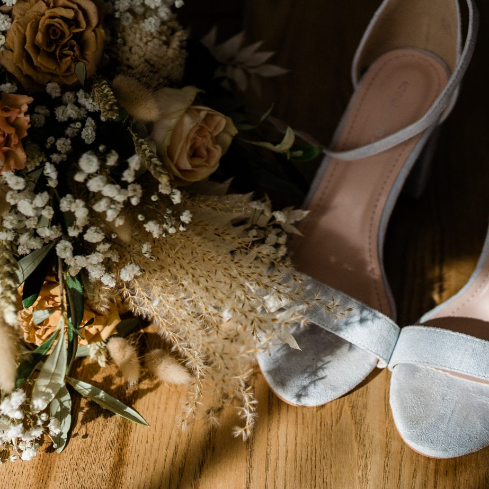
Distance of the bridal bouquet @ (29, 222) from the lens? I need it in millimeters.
Its depth is about 317 millimeters.

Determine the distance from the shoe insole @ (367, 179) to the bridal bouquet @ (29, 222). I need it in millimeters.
I'd say 201 millimeters.

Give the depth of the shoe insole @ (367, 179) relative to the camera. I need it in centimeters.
Looks like 43.4 centimeters.

